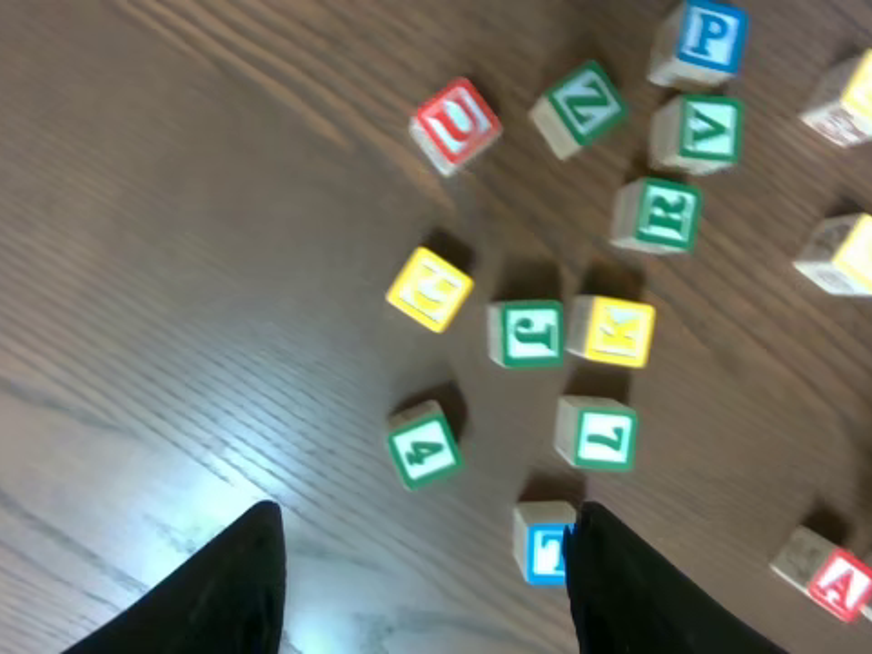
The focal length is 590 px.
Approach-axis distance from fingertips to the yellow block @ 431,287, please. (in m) 0.182
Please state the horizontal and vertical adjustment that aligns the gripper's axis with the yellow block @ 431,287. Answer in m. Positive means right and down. 0.005, 0.031
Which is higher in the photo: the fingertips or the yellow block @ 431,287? the yellow block @ 431,287
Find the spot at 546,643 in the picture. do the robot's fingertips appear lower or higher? higher
